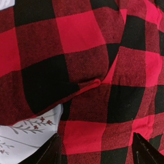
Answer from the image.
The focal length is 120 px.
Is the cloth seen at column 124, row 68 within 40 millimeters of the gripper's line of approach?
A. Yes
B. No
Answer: B
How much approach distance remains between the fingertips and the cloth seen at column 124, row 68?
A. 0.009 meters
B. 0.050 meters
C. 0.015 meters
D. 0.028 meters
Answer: B
